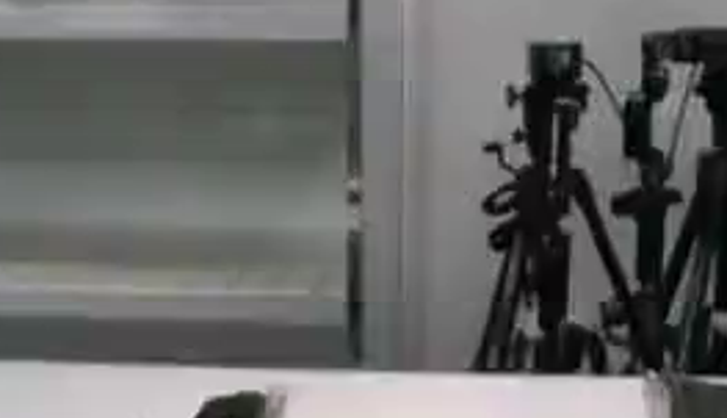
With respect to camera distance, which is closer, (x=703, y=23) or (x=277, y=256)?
(x=277, y=256)

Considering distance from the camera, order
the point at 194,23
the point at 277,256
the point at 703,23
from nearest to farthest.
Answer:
the point at 194,23, the point at 277,256, the point at 703,23

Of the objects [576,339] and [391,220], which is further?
[391,220]

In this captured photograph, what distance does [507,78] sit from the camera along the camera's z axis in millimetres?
1697

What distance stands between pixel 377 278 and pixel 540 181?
401mm

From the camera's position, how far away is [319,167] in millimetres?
1581

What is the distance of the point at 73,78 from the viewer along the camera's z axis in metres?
1.61

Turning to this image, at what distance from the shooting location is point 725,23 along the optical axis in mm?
1654

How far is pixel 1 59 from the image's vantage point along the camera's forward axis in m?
1.62

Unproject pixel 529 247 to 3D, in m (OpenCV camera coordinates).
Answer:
(0.231, 0.053, 1.250)

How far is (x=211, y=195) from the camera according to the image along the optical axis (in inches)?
63.42

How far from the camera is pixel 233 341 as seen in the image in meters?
1.59

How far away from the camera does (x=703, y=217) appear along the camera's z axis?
125.9cm

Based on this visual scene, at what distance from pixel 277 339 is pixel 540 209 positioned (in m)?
0.56

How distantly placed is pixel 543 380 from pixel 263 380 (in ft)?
0.71

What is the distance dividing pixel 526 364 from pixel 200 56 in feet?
2.51

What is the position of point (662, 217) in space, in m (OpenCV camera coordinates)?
(0.413, 0.011, 1.229)

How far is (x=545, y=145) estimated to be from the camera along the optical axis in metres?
1.24

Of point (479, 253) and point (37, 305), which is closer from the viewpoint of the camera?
point (37, 305)

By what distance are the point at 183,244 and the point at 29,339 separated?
14.27 inches

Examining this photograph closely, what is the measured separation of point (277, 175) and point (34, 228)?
420mm

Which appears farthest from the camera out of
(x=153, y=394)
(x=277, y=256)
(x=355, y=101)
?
(x=277, y=256)

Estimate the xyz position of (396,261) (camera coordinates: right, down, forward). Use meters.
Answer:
(0.060, 0.089, 1.560)
